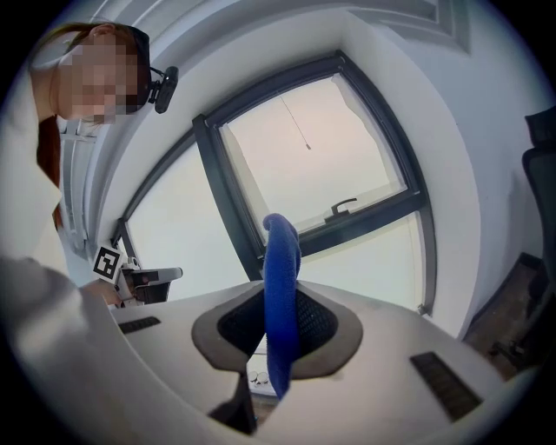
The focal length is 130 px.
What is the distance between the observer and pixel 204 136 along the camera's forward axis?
0.60 m

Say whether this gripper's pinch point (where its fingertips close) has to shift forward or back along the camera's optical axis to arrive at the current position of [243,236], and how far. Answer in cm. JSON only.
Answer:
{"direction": "forward", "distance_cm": 49.1}

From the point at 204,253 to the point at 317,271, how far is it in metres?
0.71

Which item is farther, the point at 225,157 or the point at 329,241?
the point at 225,157

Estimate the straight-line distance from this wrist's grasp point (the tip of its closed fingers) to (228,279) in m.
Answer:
0.81

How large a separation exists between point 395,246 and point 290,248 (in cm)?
72.9

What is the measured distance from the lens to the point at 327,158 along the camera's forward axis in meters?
0.57

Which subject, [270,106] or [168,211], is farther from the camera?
[168,211]

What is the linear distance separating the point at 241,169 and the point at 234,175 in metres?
0.06

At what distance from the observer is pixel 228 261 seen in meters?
0.74

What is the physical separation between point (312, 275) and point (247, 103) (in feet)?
3.20

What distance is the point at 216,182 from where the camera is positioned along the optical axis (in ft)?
1.97

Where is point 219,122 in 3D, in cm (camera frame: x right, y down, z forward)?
(-35.1, -55.4, 61.5)

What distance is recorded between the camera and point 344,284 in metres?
0.60

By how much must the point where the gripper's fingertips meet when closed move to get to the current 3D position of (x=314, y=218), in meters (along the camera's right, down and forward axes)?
(0.170, -0.052, 0.515)

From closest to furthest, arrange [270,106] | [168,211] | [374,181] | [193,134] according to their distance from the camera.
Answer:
[374,181], [270,106], [193,134], [168,211]

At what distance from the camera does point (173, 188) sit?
794mm

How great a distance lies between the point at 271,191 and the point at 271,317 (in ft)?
2.01

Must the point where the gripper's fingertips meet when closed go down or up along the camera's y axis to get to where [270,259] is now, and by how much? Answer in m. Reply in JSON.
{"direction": "up", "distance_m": 0.024}

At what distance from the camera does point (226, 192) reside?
594 mm

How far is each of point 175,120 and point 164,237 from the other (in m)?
0.89

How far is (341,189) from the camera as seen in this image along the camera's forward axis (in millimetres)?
574

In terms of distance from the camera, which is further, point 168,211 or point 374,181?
point 168,211

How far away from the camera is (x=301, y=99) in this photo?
1.800 feet

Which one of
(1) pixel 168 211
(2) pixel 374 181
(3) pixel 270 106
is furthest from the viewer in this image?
(1) pixel 168 211

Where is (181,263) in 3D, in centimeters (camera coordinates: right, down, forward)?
(-78.7, 36.1, 86.4)

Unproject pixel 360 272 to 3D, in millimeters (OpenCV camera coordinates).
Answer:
(410, 276, 579)
